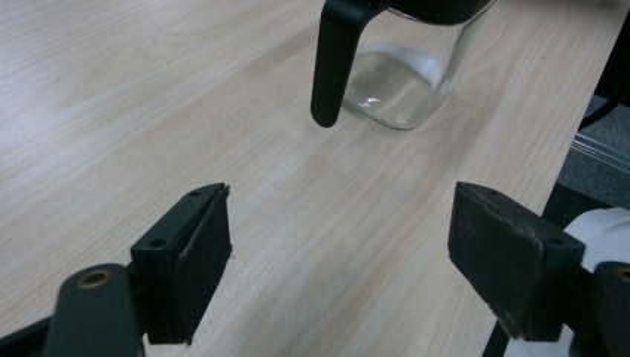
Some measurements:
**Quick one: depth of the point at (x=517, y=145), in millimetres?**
188 millimetres

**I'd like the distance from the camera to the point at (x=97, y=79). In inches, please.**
8.0 inches

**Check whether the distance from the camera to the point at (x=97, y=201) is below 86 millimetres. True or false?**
false

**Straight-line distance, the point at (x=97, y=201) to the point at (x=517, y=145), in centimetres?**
22.7 centimetres

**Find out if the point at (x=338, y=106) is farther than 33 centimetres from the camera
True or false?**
false

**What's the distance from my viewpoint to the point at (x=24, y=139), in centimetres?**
17.2 centimetres

